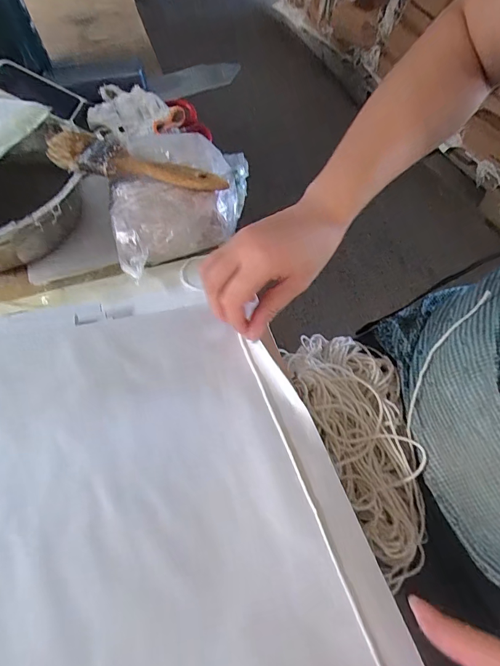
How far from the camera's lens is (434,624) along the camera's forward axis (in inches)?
8.21

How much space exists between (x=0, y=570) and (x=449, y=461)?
32.3 centimetres

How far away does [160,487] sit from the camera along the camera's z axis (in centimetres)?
27.9

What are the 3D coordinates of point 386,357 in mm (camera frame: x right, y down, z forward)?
(147, 27, 411)

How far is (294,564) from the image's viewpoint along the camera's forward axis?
0.835ft

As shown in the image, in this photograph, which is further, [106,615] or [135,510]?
[135,510]

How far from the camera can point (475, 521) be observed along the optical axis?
0.939 feet

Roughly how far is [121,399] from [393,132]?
0.31m

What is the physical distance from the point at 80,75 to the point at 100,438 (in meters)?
0.60

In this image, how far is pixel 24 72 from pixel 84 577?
616mm

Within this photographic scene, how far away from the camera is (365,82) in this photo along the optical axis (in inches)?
71.40

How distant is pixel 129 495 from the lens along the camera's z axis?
0.894 feet

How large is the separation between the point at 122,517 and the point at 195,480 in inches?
2.15

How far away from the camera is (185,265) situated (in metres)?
0.42

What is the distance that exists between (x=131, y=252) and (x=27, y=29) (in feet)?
1.50

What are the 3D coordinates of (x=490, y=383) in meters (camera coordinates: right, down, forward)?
(0.172, 0.036, 0.273)

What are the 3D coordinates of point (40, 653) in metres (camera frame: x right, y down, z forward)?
(-0.120, 0.184, 0.218)

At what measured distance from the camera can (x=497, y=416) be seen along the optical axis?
264 millimetres

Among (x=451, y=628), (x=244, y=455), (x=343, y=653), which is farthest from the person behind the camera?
(x=244, y=455)

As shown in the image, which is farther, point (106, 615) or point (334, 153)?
point (334, 153)

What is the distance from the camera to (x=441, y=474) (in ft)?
1.00

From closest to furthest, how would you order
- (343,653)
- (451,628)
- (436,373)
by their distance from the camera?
1. (451,628)
2. (343,653)
3. (436,373)

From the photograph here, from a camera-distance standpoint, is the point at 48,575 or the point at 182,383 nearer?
the point at 48,575
